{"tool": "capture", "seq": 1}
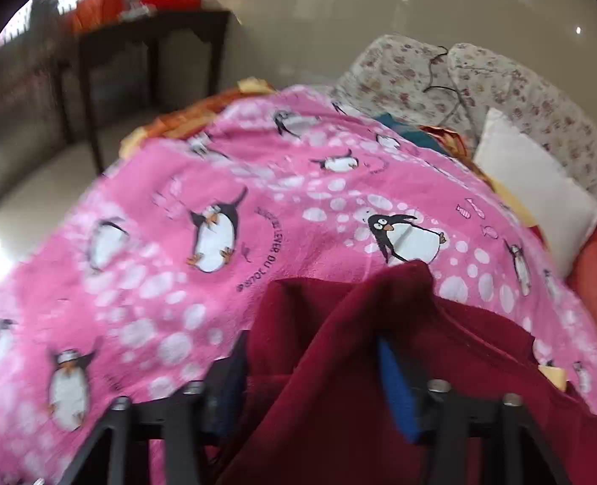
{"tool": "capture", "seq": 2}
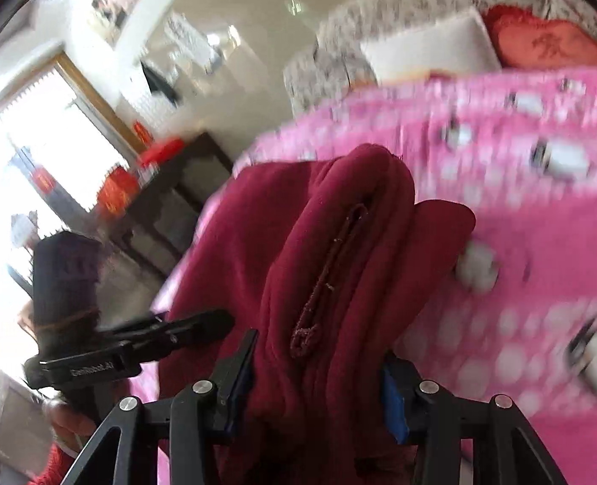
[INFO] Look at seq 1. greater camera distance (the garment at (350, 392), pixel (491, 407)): the garment at (350, 392)
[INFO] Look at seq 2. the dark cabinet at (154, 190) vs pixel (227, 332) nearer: pixel (227, 332)
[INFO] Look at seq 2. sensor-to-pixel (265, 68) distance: 120cm
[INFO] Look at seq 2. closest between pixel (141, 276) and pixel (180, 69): pixel (180, 69)
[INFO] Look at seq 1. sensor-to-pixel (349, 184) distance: 19cm
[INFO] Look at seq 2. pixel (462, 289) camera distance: 15cm
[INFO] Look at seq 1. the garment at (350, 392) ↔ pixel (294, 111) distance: 33cm
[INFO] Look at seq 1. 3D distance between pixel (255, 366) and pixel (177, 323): 6cm
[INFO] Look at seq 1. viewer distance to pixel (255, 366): 9cm
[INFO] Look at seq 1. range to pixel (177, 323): 13cm
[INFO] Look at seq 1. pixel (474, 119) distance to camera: 51cm
